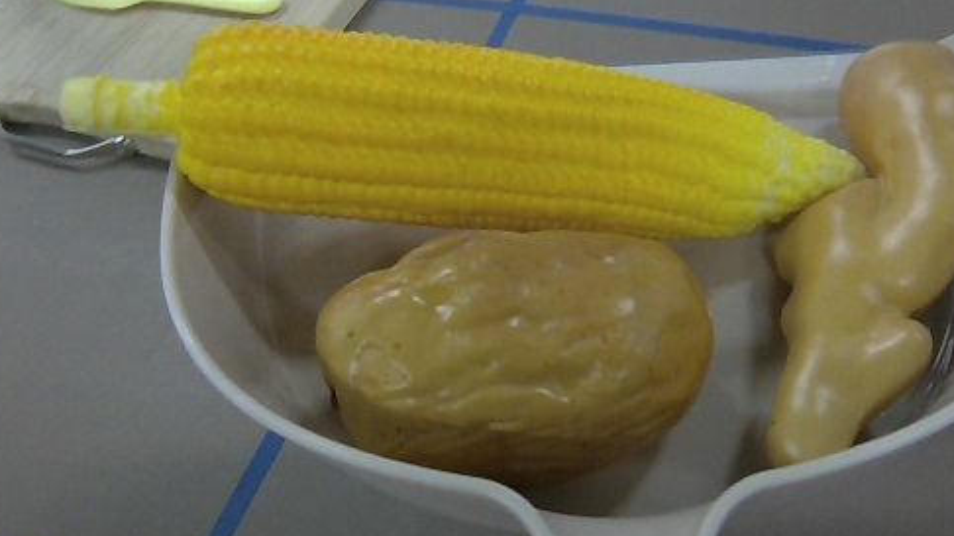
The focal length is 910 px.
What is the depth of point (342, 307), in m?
0.220
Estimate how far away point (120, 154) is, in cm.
50.1
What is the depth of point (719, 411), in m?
0.229
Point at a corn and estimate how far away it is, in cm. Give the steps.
Position in the image: (470, 132)
Endpoints: (59, 98), (861, 172)
Apparent size = sqrt((861 - 59)**2 + (172 - 98)**2) = 805 px
Real size ~ 20.0 cm
Distance = focal length * real size / apparent size = 910 * 20.0 / 805 = 22.6 cm
